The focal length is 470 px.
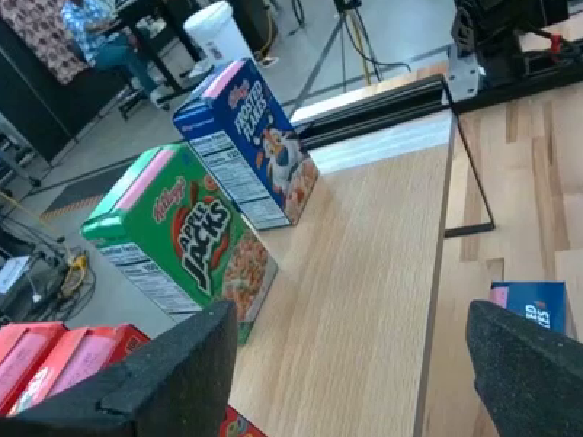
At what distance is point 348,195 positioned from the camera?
0.38 meters

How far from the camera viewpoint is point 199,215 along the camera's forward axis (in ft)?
0.99

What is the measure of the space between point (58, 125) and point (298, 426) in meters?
5.56

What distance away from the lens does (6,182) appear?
182.90 inches

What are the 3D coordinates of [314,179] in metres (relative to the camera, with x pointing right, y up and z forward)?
(0.021, 0.034, 0.420)

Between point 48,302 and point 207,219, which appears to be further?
point 48,302

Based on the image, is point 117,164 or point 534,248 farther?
point 117,164

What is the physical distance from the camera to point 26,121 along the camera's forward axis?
4.86 m

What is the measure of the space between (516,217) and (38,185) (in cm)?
508.7

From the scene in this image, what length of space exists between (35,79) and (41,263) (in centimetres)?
260.3

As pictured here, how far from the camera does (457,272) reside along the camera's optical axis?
453mm

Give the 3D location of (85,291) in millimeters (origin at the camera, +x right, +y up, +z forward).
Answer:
(-1221, -434, 2822)

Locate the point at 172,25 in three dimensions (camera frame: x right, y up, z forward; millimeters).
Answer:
(-1010, 1646, 4115)

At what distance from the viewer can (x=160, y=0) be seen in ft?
12.79

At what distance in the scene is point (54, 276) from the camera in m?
3.06

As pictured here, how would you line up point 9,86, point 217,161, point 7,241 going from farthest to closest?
point 9,86
point 7,241
point 217,161

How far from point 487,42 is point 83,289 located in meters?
2.78

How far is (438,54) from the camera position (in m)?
2.74

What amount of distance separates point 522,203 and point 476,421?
9.34 inches

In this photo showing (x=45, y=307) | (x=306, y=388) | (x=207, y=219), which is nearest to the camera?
(x=306, y=388)

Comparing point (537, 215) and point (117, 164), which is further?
point (117, 164)

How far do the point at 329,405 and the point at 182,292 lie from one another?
0.360ft

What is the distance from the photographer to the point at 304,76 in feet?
11.62
